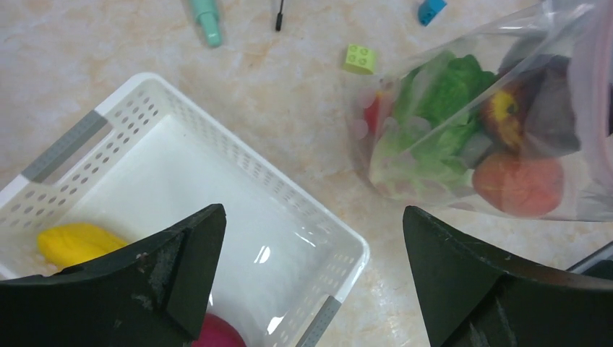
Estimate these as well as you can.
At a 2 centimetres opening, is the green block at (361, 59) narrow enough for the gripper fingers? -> No
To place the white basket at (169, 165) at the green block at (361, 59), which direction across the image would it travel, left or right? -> Right
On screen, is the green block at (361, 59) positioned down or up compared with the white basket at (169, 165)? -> Up
